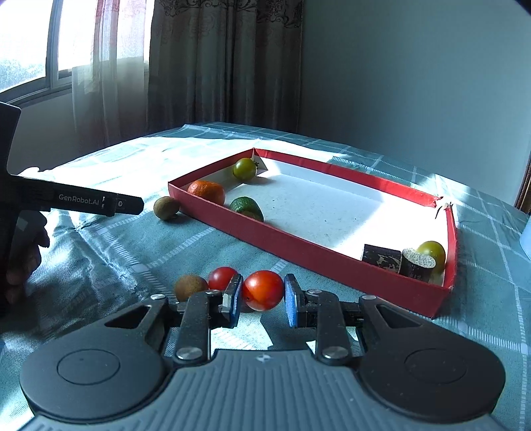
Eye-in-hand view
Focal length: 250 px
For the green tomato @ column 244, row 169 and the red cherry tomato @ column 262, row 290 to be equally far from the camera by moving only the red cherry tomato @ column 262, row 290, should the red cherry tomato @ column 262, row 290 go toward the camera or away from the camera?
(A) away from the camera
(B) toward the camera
A
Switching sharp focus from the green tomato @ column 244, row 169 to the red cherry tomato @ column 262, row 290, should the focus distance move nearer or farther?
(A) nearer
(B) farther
A
